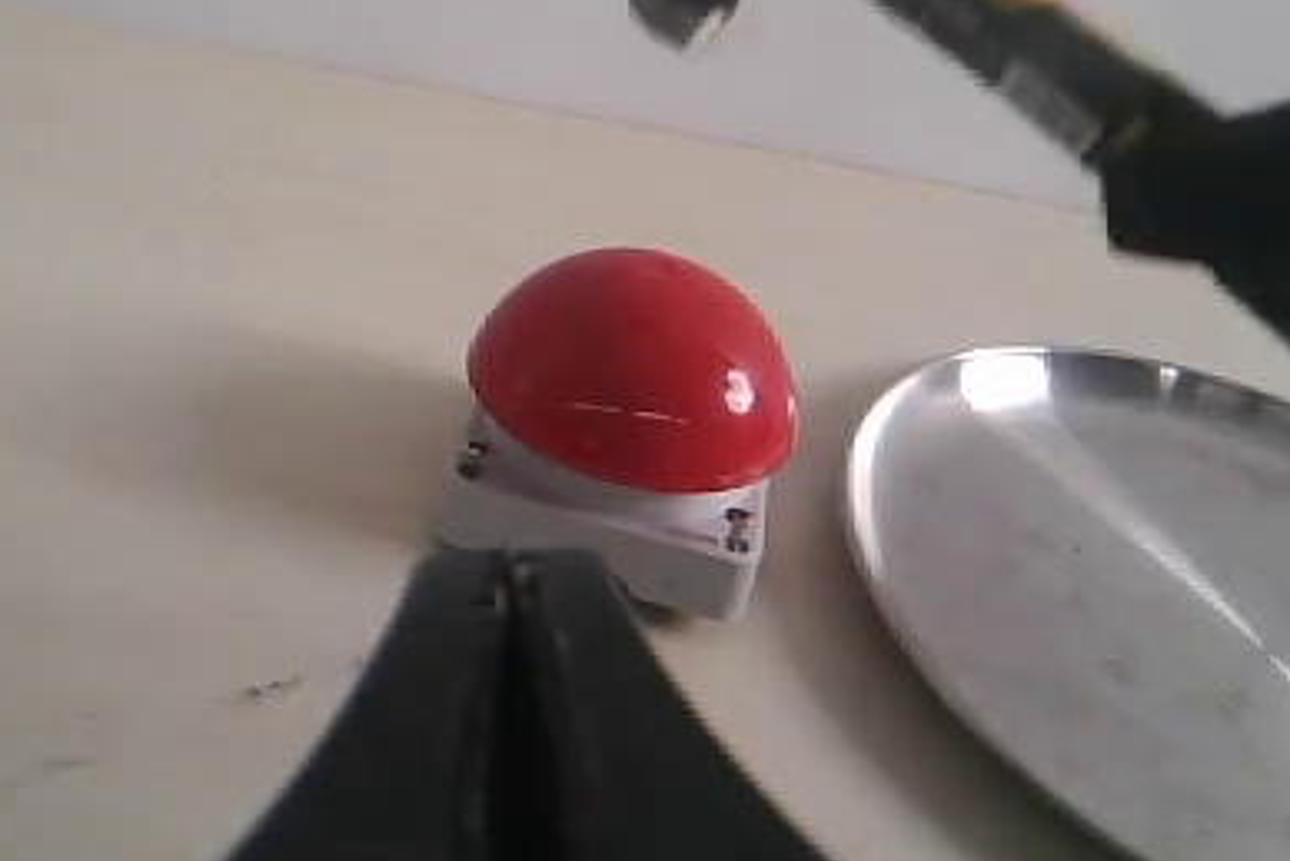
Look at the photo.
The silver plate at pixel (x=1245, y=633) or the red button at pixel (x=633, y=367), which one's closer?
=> The red button
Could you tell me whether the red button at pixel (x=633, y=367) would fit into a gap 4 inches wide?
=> Yes
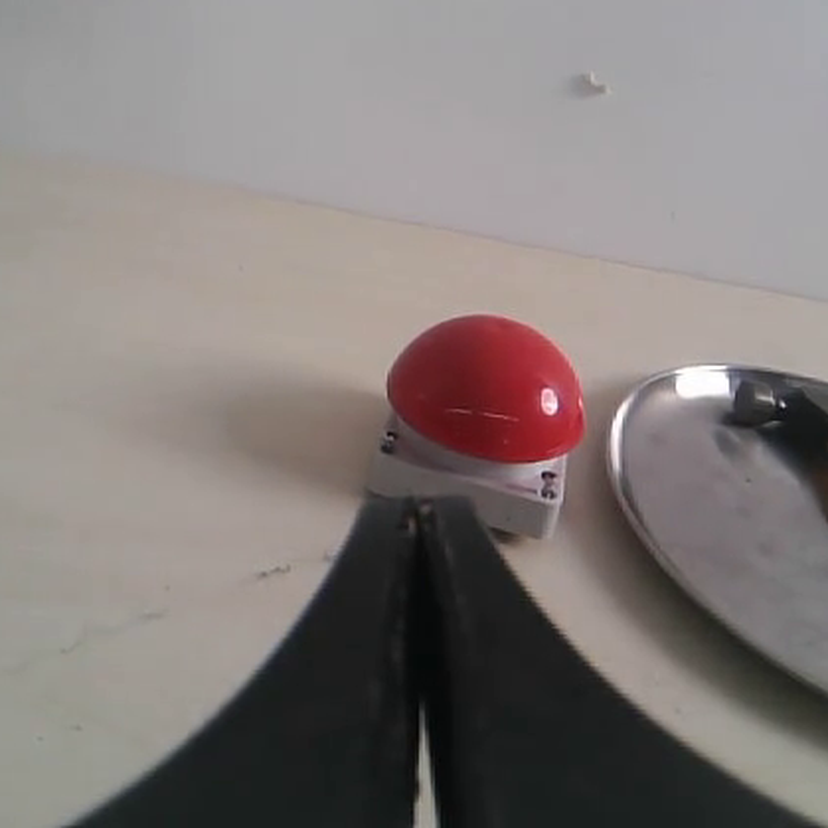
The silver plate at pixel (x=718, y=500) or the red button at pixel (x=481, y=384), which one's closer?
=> The red button
